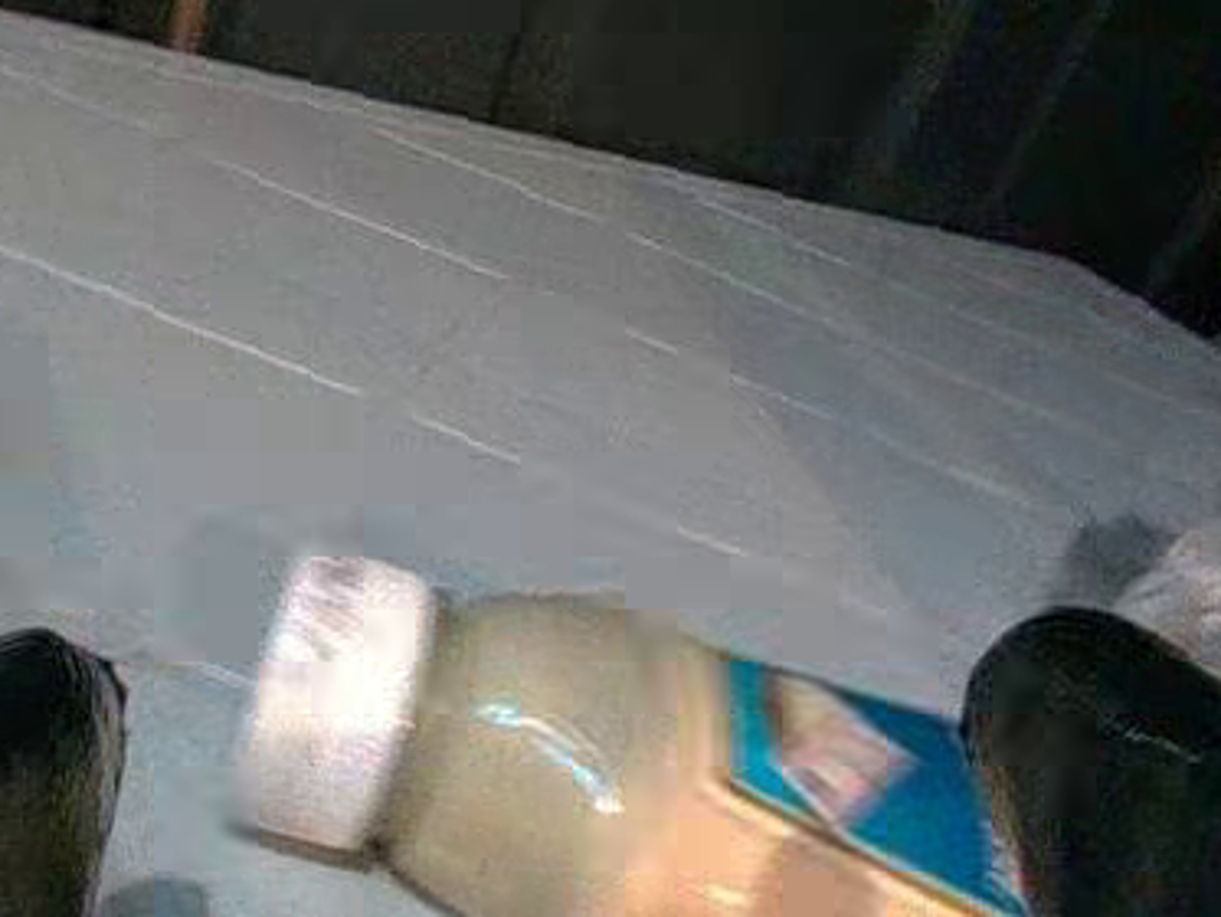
Give me the width of the white cap at (x=348, y=650), please. Use mm. Return JSON. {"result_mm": 20}
What's your best estimate of how long the white cap at (x=348, y=650) is? Use mm. Return JSON. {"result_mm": 37}
Say the depth of the bottle at (x=639, y=804). Use mm. Return JSON. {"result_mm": 160}
